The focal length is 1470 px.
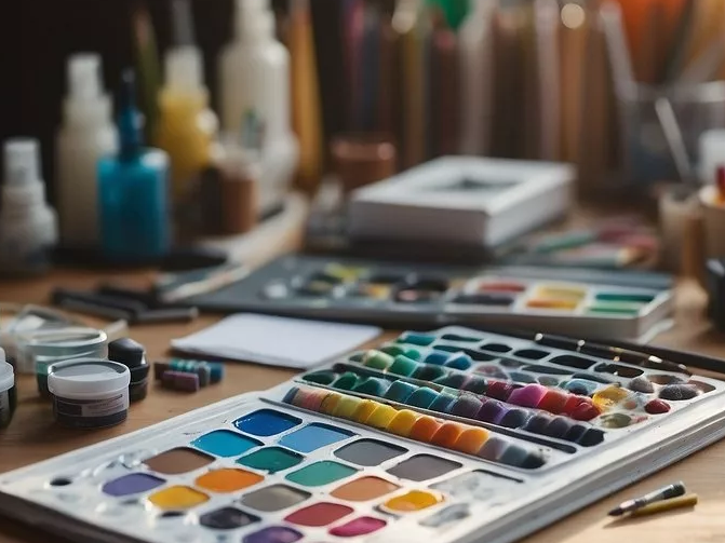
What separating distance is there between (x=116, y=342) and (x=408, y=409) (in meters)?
0.23

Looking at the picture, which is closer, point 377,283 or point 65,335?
point 65,335

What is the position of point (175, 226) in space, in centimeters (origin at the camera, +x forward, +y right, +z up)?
(152, -19, 5)

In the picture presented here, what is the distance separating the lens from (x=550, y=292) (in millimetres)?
1207

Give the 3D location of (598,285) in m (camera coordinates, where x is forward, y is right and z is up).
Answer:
(1.23, 0.20, -0.01)

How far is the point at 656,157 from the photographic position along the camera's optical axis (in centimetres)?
159

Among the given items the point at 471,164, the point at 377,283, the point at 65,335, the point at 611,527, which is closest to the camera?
the point at 611,527

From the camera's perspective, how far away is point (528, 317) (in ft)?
3.70

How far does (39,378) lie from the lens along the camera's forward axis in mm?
1026

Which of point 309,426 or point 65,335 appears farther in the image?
point 65,335

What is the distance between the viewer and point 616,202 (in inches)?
64.2

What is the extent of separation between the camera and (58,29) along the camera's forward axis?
1760 mm

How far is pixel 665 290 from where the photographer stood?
3.92 ft

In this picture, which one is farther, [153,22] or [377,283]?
[153,22]

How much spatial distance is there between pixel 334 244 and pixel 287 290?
16 cm

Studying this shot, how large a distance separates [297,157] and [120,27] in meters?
0.28

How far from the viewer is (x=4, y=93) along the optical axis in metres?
1.75

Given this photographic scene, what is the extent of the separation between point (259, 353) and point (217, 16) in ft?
2.76

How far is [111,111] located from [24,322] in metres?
0.38

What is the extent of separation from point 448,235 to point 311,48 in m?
0.52

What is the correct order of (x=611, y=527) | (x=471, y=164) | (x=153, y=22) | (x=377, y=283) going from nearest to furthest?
1. (x=611, y=527)
2. (x=377, y=283)
3. (x=471, y=164)
4. (x=153, y=22)

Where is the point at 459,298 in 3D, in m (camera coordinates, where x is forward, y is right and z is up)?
(1.20, 0.08, -0.02)

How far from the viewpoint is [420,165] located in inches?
66.4
